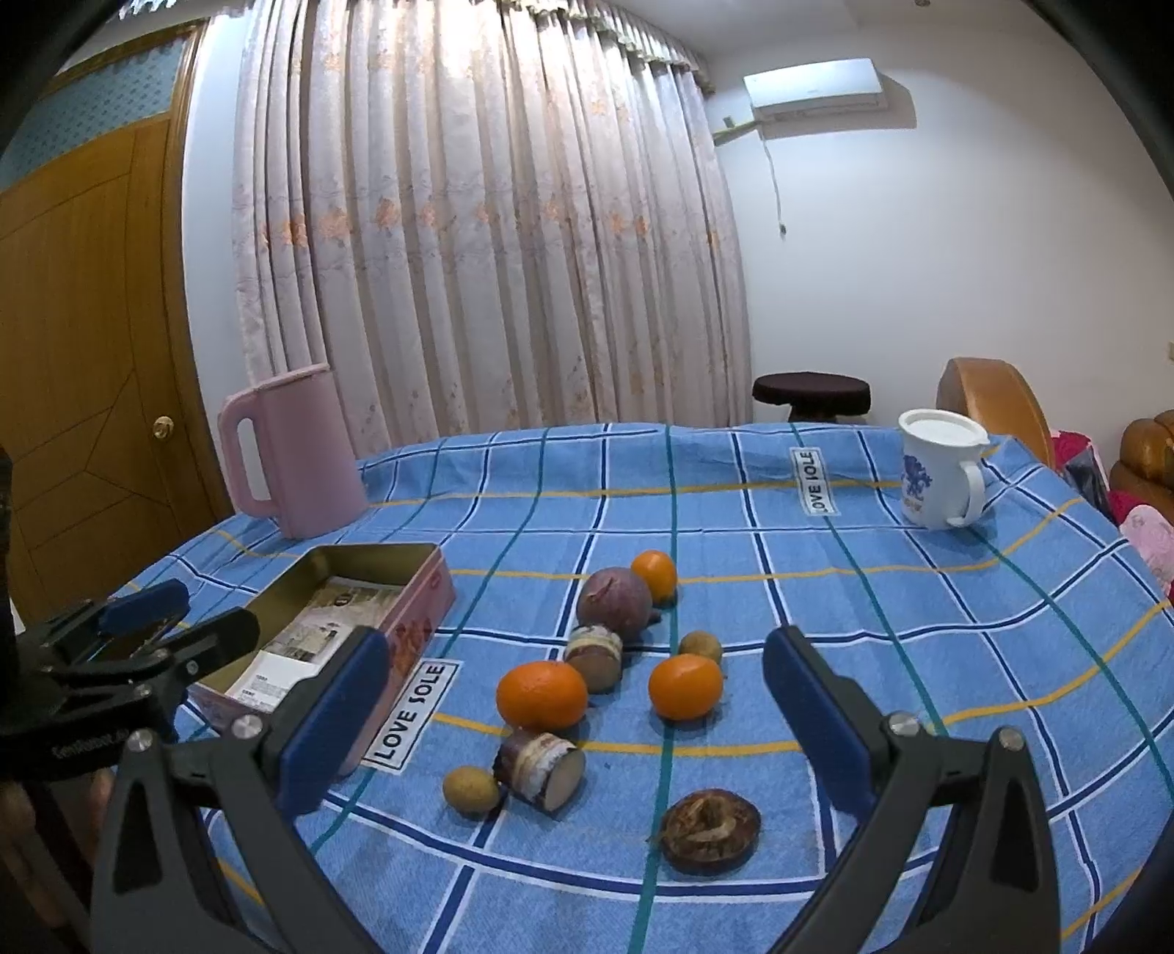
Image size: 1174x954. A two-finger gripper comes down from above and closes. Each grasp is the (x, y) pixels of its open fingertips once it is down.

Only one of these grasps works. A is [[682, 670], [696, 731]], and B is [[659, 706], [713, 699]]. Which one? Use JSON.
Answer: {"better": "A", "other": "too_narrow"}

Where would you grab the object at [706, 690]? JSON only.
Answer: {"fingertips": [[617, 716], [749, 680]]}

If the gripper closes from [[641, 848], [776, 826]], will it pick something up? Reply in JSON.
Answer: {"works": true}

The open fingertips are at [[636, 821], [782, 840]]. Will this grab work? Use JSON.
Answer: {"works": true}

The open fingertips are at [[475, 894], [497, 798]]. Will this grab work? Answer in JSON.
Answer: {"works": false, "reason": "finger_hits_object"}

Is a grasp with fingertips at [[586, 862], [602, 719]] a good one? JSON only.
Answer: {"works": false, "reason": "slips"}

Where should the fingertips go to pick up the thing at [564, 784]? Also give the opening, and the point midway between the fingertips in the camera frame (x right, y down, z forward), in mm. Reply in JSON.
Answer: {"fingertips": [[438, 777], [602, 782]], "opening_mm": 82, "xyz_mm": [-27, 134, 184]}

